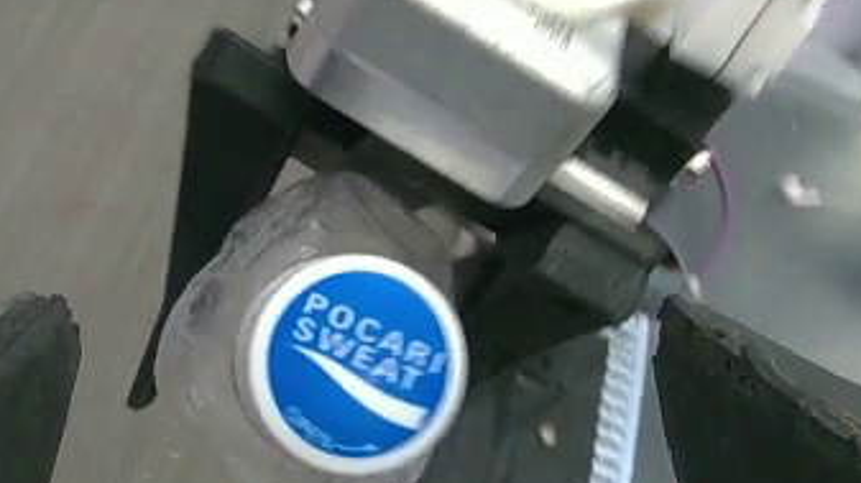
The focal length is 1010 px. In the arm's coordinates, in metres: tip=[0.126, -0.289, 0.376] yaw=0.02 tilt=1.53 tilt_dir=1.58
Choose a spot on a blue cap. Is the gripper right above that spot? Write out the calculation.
Blue cap: at (358, 351)
Going straight down, the gripper lands at: (363, 319)
Error right in the picture ≈ -0.003 m
Error up in the picture ≈ -0.012 m
Picture right, in the arm's axes = (cos(yaw), sin(yaw)) = (cos(0.02), sin(0.02)) = (1.000, 0.020)
Picture up, in the arm's axes = (-sin(yaw), cos(yaw)) = (-0.020, 1.000)
Move = error right × picture right + error up × picture up = -0.003 × (1.000, 0.020) + (-0.012) × (-0.020, 1.000) = (-0.003, -0.012) m
Target = tip + move = (0.126, -0.289) + (-0.003, -0.012) = (0.123, -0.301) m
Length of the move = √((-0.003)² + (-0.012)²) = 0.012 m
Lined up (within 0.02 m)? 0.012 < 0.02, so yes
